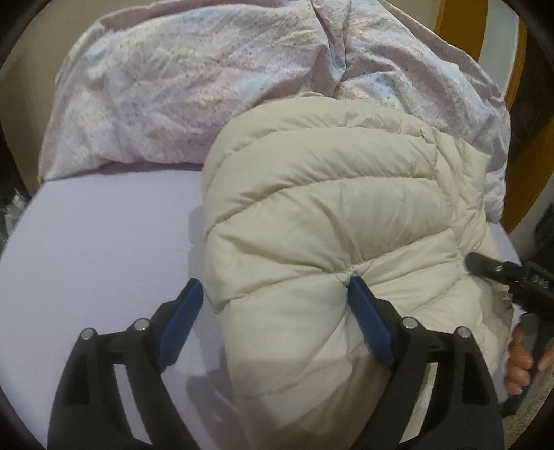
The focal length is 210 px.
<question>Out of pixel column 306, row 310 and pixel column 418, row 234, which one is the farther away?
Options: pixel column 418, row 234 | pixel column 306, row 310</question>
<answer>pixel column 418, row 234</answer>
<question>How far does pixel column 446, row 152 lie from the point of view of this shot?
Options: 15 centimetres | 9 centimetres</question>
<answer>15 centimetres</answer>
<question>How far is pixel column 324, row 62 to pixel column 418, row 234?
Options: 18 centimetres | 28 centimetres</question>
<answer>28 centimetres</answer>
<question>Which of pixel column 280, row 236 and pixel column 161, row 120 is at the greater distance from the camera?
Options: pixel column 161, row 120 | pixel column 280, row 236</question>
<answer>pixel column 161, row 120</answer>
